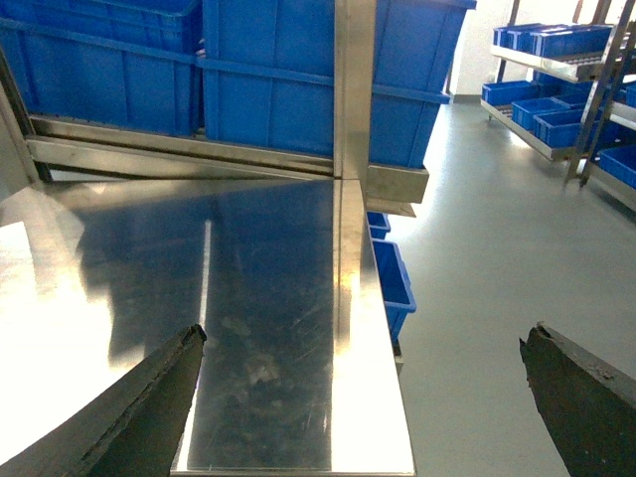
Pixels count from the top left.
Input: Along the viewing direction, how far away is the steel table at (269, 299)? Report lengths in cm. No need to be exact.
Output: About 45 centimetres.
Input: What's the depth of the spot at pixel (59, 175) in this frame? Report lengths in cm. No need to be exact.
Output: Maybe 81 centimetres.
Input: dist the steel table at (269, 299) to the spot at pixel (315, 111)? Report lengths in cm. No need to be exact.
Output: Just about 46 centimetres.
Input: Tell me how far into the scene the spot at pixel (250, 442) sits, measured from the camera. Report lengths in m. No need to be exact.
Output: That's 0.30 metres.
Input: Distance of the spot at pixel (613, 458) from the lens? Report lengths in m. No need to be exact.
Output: Around 0.07 metres.
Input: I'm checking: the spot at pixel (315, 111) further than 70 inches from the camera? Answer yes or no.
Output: no
